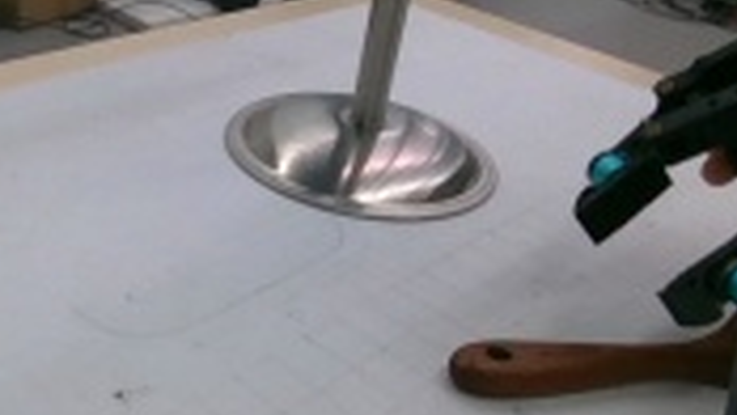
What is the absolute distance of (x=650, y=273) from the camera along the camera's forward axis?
466mm

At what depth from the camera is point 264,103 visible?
54.5cm

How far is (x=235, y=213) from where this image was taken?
44.0cm

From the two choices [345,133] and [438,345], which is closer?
[438,345]

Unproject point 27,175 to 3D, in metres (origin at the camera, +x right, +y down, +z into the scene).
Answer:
(-0.169, -0.016, 0.435)

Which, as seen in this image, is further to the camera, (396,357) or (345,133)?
(345,133)

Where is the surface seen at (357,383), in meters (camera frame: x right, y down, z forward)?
(-0.005, 0.066, 0.348)

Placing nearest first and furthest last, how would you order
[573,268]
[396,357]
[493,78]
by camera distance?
1. [396,357]
2. [573,268]
3. [493,78]

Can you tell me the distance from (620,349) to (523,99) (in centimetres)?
29.3

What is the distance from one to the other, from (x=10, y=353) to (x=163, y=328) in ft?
0.20

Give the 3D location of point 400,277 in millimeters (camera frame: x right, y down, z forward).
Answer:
(12, 31, 418)

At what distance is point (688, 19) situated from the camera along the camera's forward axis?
3.45 m

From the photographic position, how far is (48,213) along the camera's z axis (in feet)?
1.34

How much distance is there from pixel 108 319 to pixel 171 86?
0.785 ft

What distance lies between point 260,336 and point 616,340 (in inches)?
5.95

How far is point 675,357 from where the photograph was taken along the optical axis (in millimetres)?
385

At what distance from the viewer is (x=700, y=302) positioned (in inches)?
14.69

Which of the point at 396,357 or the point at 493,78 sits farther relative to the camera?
the point at 493,78

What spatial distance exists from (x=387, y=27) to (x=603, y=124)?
207 millimetres

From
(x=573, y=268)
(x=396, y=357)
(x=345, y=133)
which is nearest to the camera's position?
(x=396, y=357)

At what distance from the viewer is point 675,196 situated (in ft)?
1.79

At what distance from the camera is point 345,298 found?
39.6 cm

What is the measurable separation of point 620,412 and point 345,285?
119 millimetres
